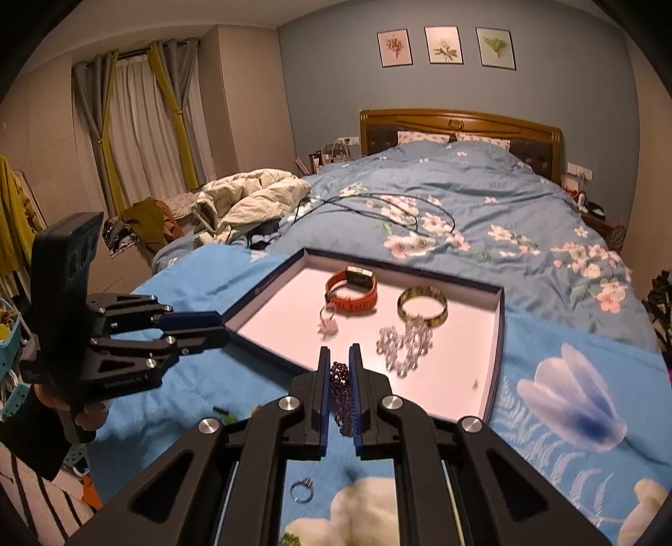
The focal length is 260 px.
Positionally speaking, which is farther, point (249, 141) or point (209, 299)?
point (249, 141)

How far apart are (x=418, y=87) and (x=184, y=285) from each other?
2366 millimetres

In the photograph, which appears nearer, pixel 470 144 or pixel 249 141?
pixel 470 144

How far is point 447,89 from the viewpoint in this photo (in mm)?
1528

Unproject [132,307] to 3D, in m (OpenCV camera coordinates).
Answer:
(-0.174, 0.014, 0.168)

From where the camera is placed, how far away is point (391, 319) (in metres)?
0.297

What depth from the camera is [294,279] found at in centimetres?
39.0

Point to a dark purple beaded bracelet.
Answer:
(341, 392)

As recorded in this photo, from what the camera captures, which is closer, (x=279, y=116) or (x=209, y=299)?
(x=209, y=299)

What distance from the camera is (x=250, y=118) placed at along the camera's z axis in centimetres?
210.4

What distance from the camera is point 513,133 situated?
1.385m

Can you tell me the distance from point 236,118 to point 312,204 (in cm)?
188.1

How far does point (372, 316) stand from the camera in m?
0.305

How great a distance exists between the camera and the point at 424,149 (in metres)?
1.610

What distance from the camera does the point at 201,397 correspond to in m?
0.232

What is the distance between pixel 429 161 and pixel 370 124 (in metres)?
1.112

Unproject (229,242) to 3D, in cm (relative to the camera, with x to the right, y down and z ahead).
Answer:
(-36.6, -16.4, 80.7)

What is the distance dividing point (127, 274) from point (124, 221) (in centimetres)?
49.0

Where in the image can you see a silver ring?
(302, 491)
